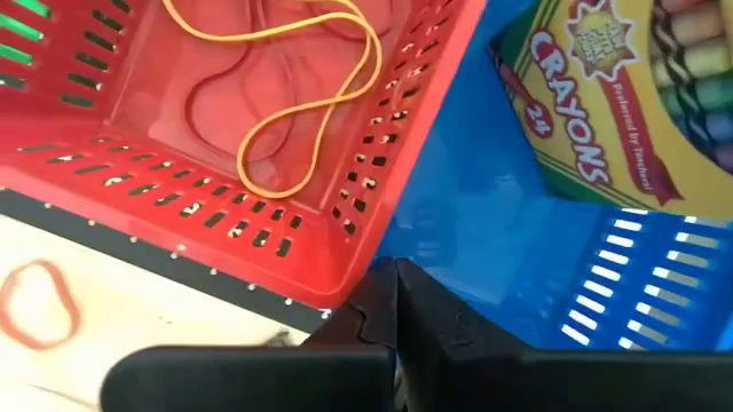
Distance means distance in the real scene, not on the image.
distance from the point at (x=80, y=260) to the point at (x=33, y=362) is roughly 0.085 m
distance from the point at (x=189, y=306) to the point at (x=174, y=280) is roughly 0.022 m
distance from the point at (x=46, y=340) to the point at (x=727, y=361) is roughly 0.367 m
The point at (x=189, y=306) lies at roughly 0.280 m from the camera.
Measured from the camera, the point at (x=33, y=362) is 0.271 m away.
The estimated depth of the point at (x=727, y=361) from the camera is 0.035 m.
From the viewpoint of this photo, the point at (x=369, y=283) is 0.085 m away.
